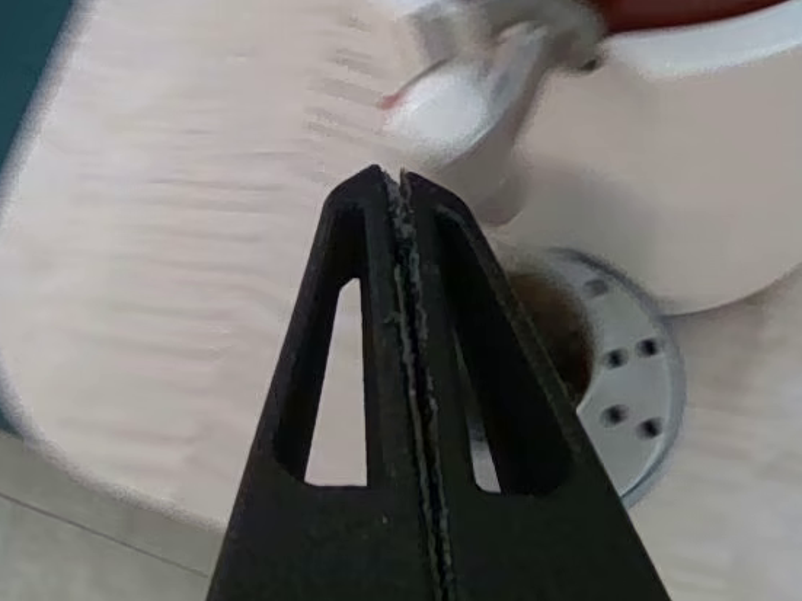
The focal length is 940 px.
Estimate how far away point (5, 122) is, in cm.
104.2
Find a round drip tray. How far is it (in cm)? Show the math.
Pixel: (596, 319)
Edge pixels: (562, 251), (665, 456)
Span in pixels = √((665 − 562)² + (456 − 251)²) = 229 px
Physical span ≈ 9.7 cm
Distance = focal length × physical span ÷ span in pixels = 940 × 9.7 ÷ 229 = 39.8 cm
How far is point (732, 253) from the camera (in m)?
0.367
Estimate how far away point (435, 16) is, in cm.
22.4
